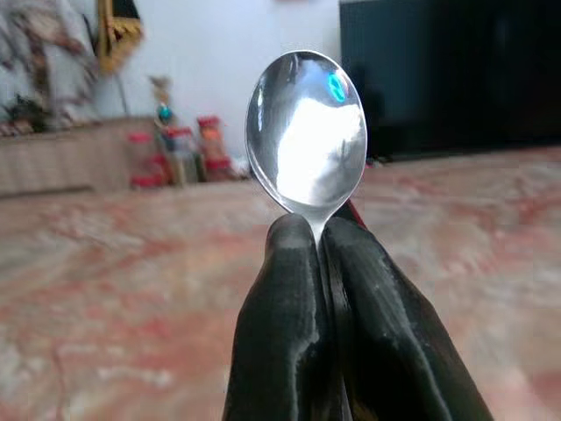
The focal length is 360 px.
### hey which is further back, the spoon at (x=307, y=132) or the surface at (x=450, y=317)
The surface at (x=450, y=317)

